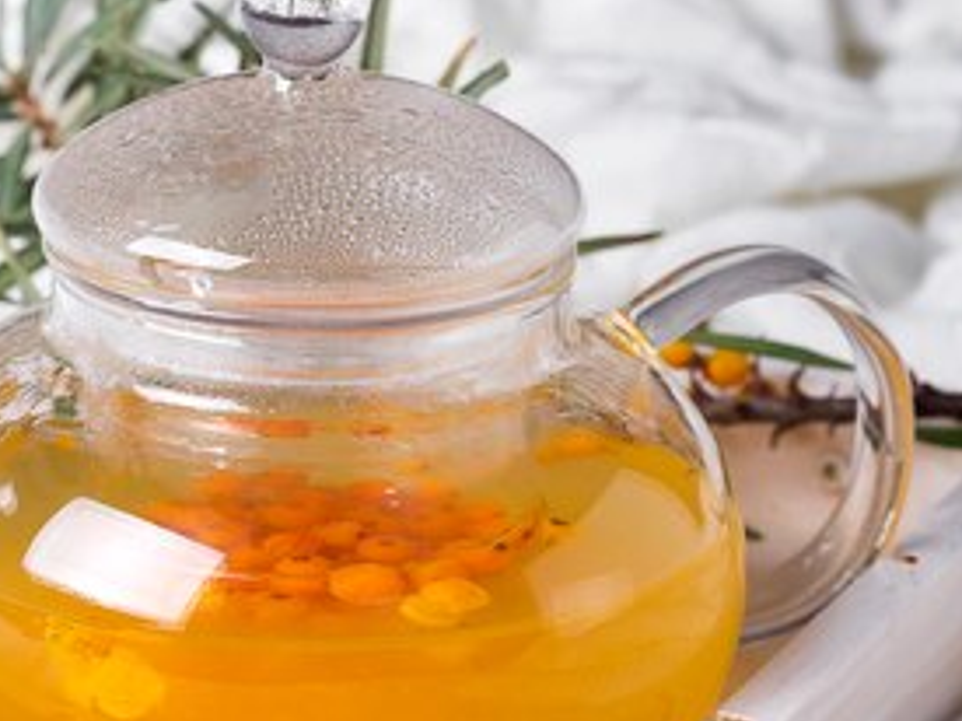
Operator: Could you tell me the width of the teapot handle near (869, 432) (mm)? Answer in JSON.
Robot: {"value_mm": 44}
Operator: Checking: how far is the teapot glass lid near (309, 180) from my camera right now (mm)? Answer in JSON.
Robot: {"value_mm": 760}
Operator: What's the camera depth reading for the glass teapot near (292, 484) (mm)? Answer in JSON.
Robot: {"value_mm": 758}
